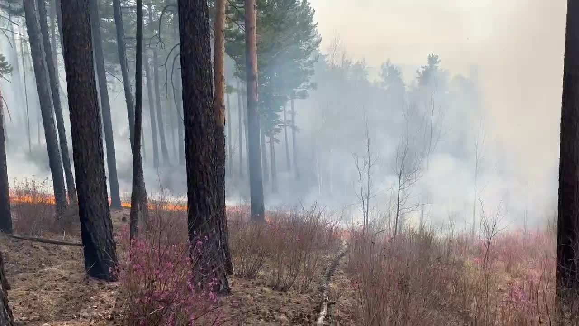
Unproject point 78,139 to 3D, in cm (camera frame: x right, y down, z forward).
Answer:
(-296, -33, 501)

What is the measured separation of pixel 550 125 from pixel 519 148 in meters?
6.98

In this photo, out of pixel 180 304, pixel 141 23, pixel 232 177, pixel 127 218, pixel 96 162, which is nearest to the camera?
pixel 180 304

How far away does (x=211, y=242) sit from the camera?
15.7 feet

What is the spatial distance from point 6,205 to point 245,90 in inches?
852

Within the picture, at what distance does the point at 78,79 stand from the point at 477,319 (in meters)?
6.06

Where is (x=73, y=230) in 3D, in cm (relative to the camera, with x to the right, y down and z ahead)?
(-521, 162, 862)

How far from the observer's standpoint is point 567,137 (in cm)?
502

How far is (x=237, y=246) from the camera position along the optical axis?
6.84 meters

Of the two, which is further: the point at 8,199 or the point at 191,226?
the point at 8,199

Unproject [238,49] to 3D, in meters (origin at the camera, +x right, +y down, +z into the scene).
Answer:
(-2.28, -5.09, 15.97)

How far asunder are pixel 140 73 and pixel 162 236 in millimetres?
3645

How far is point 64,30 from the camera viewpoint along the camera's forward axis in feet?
16.5

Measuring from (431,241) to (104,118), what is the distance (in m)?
12.4

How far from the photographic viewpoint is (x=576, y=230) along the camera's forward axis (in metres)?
4.91

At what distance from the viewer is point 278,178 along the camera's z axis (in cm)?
3800

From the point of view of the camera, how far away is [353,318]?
458cm

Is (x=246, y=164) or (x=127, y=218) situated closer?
(x=127, y=218)

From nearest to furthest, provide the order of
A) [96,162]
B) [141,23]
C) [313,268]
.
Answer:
[96,162], [313,268], [141,23]

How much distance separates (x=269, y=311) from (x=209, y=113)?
277 centimetres

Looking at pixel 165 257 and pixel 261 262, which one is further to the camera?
pixel 261 262

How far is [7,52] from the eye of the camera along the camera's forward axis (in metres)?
59.3

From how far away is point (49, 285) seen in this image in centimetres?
483
